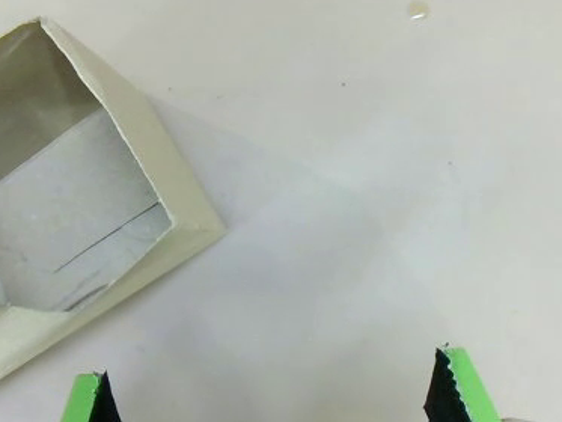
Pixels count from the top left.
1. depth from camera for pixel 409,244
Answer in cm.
approx. 23.4 centimetres
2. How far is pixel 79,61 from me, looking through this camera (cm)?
approx. 15.8 centimetres
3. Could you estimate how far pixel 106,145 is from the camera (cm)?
approx. 24.9 centimetres
